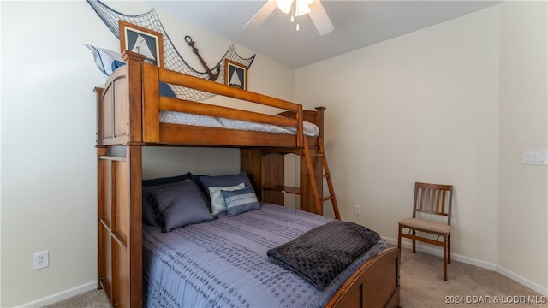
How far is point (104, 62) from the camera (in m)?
1.922
